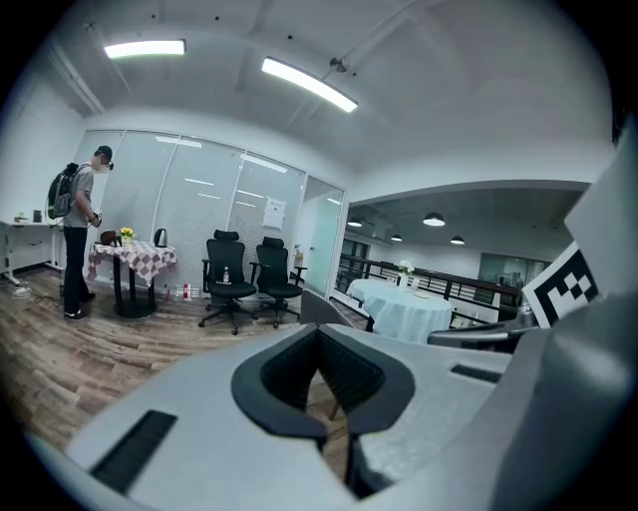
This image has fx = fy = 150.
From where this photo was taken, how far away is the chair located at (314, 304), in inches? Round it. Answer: ~28 in.
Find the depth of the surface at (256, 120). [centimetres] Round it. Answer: ~196 cm.
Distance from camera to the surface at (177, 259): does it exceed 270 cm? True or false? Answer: False.
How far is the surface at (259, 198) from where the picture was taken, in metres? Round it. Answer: ~2.21 m.
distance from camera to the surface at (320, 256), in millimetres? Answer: ~3466 mm.
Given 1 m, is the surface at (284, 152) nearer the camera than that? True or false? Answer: False.
